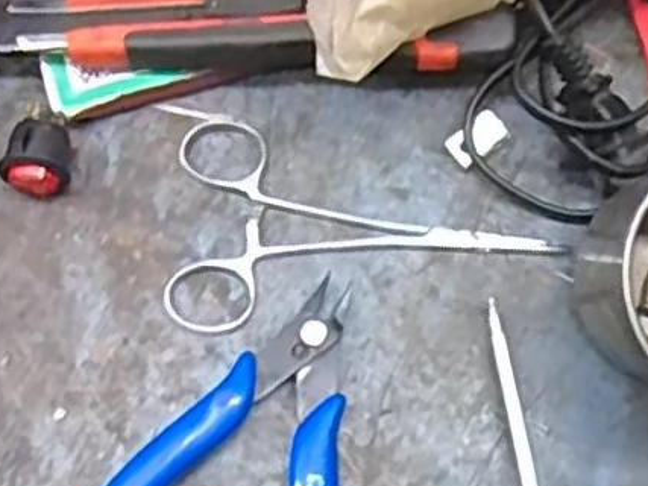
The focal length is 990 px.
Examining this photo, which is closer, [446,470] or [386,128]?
[446,470]

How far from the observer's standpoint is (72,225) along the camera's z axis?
1.037 feet

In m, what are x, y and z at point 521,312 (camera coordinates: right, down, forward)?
(0.061, 0.021, 0.309)

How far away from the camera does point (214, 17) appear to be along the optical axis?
31.3cm

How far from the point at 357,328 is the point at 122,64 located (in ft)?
0.370

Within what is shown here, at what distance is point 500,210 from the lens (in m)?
0.321

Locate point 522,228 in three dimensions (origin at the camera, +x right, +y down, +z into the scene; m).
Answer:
(0.064, -0.005, 0.319)

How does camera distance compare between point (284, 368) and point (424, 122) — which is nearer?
point (284, 368)

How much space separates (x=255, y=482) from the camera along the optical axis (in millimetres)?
290

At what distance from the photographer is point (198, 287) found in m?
0.310

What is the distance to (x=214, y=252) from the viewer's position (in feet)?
1.030

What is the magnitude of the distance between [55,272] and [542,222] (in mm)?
155

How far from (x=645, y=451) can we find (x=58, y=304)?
18.3 centimetres

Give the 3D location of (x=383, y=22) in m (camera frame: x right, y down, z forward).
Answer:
(0.017, -0.062, 0.280)

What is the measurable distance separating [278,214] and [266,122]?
34 mm

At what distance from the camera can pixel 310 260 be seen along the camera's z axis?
0.314 meters

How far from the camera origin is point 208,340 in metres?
0.304

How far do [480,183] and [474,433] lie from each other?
8.1 cm

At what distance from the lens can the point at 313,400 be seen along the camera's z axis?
0.293 m
